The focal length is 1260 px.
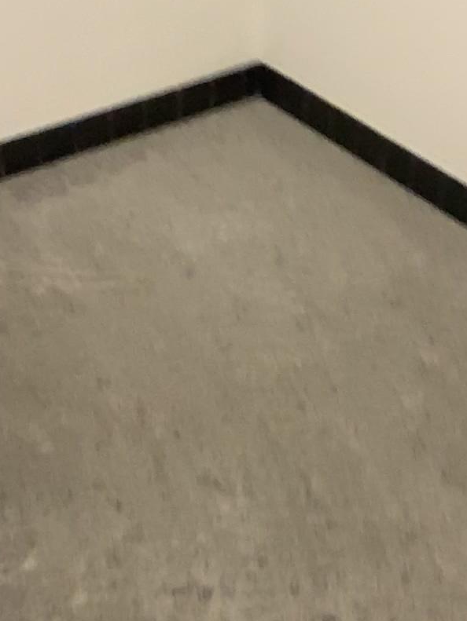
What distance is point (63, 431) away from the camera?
2.25m

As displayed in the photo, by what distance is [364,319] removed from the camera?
2518 millimetres

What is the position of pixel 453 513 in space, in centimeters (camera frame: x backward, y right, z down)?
(-208, 37, 34)

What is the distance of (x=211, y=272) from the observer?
2.66m

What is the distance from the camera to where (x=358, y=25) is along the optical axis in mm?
2859

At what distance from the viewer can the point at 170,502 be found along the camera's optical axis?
6.93ft

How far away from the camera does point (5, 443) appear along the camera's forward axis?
7.30 ft

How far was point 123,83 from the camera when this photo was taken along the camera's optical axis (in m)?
3.07

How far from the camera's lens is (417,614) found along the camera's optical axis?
1909 mm

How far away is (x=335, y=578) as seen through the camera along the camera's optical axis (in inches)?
77.6

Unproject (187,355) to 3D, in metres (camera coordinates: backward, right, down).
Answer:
(-2.43, -0.09, 0.09)

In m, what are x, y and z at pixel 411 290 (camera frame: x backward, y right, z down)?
(-2.60, 0.37, -0.04)
